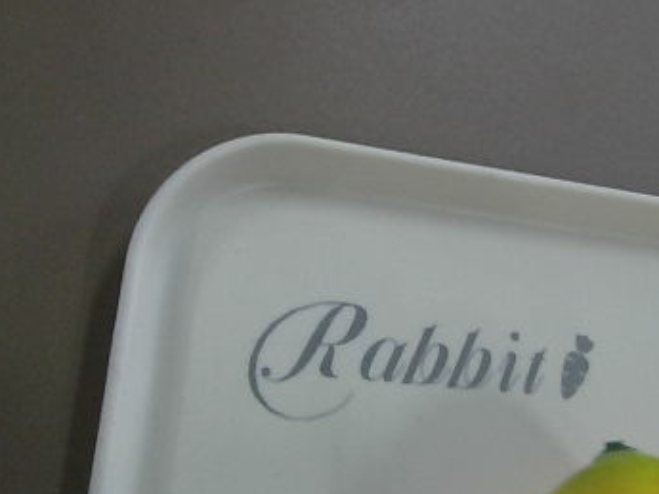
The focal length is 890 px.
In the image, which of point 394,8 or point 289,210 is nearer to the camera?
point 289,210

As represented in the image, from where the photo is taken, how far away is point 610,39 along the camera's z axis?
260mm

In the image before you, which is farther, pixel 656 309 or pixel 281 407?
pixel 656 309

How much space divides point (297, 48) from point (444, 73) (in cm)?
4.1

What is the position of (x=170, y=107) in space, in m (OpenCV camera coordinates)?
(-0.038, -0.034, 0.219)

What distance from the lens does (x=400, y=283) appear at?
221 millimetres

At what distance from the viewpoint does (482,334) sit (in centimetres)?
22.3

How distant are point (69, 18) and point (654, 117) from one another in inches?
6.47

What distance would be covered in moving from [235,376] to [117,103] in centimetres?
7.0

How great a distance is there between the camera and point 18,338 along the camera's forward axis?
0.198 meters

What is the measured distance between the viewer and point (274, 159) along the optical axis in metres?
0.212

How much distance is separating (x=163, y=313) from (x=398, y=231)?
0.061 m

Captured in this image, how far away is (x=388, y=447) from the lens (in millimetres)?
210

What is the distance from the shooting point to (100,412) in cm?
19.7

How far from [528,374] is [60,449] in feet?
0.358

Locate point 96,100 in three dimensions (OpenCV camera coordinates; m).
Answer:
(-0.054, -0.035, 0.215)

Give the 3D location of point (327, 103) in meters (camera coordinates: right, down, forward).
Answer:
(-0.001, -0.037, 0.230)

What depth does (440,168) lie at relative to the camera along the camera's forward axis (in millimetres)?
220

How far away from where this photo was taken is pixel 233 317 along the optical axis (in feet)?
0.684

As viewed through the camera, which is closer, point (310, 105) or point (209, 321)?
point (209, 321)
